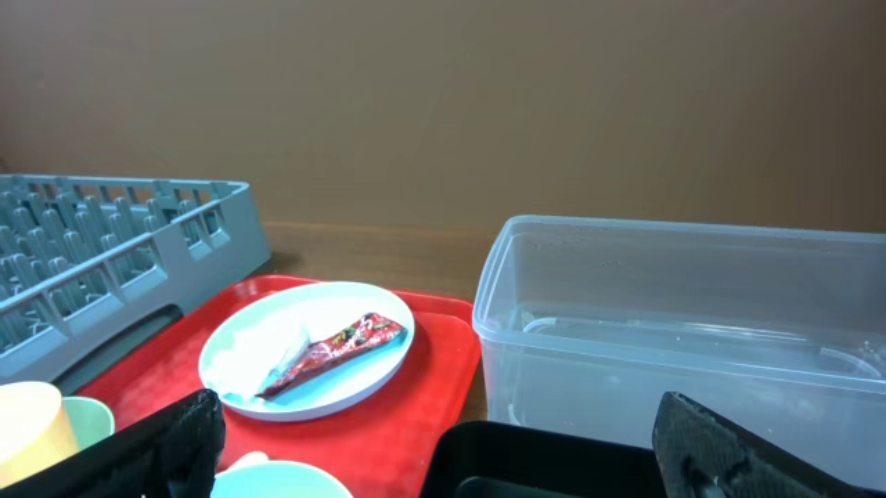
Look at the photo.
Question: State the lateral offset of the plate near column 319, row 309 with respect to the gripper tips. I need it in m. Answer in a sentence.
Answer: With respect to the gripper tips, the lateral displacement of the plate near column 319, row 309 is 0.126 m to the left.

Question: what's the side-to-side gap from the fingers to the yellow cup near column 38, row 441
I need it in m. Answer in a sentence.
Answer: To be in line with the yellow cup near column 38, row 441, the fingertips should slide 0.200 m to the left.

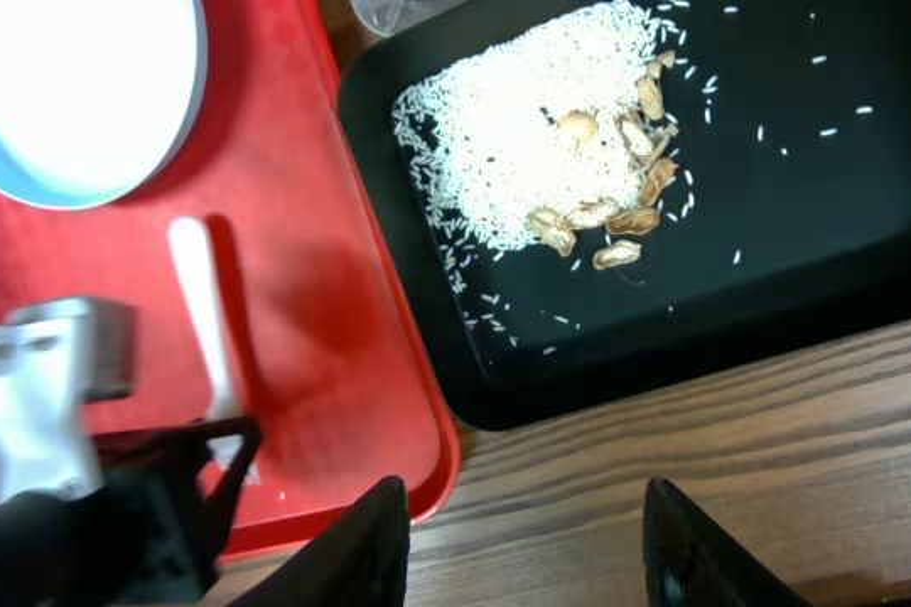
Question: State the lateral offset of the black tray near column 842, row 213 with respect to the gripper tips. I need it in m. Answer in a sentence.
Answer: With respect to the gripper tips, the lateral displacement of the black tray near column 842, row 213 is 0.149 m to the right.

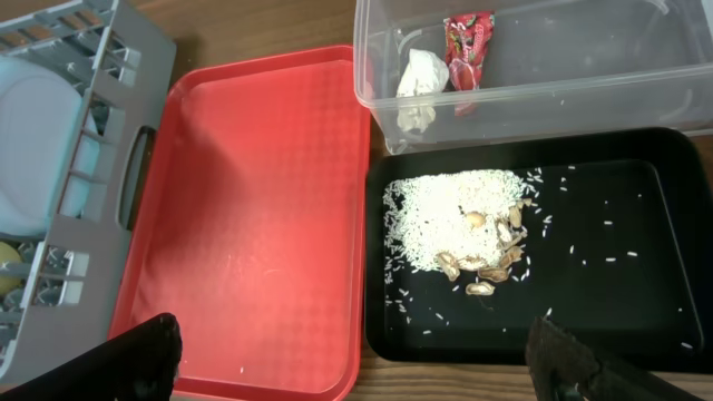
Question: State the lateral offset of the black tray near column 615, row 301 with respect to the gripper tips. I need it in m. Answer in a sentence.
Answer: With respect to the gripper tips, the lateral displacement of the black tray near column 615, row 301 is 0.216 m to the right.

